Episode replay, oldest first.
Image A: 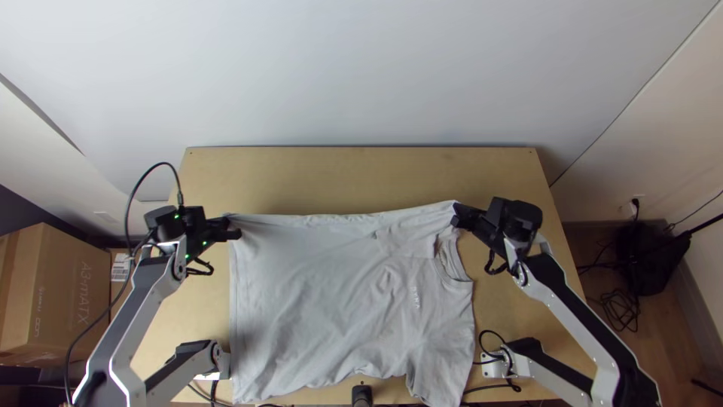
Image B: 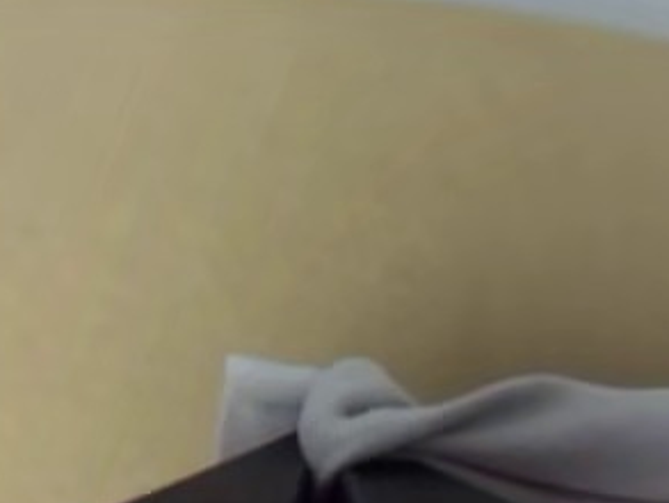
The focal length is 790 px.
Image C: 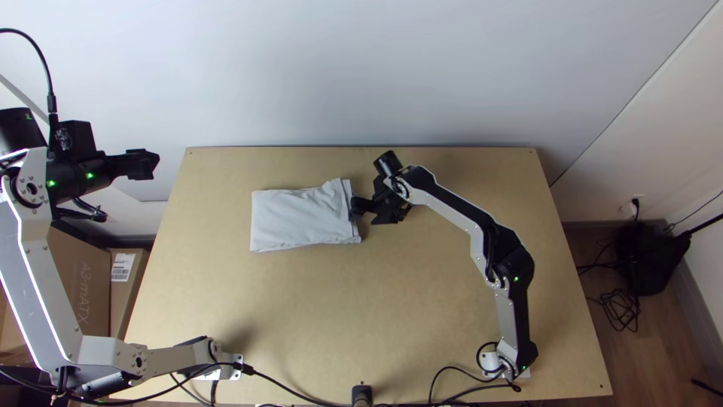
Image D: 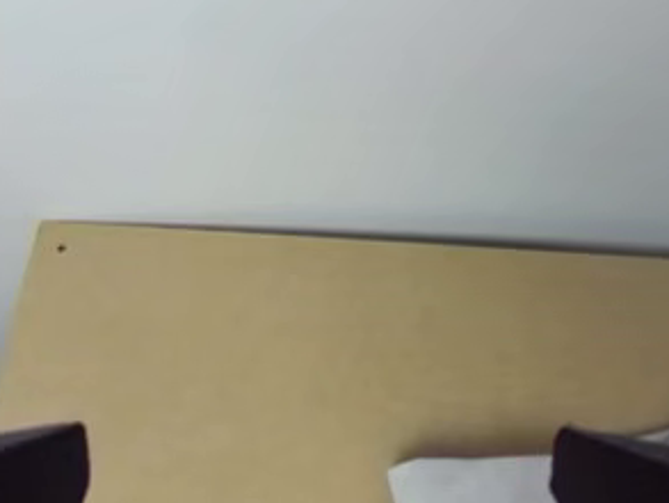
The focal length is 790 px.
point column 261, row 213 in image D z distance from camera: 614 mm
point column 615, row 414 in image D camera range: 548 mm
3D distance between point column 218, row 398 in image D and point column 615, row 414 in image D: 287 mm
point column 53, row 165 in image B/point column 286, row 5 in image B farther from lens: point column 286, row 5 in image B
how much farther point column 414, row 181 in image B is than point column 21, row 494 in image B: 115 mm
